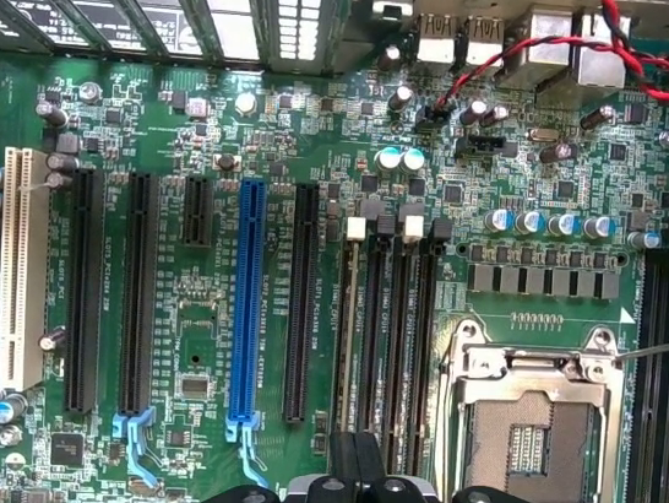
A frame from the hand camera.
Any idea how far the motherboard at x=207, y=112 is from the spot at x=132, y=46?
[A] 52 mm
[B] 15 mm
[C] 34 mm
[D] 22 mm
C

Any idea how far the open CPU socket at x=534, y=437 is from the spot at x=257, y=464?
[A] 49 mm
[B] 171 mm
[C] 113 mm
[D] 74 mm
C

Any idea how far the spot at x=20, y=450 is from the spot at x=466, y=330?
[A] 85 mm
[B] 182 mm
B

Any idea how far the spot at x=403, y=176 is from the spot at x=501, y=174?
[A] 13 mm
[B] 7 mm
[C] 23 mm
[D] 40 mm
D

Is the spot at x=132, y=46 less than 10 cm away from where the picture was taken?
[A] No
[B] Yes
A

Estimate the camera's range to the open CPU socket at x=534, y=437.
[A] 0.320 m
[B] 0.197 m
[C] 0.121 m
B

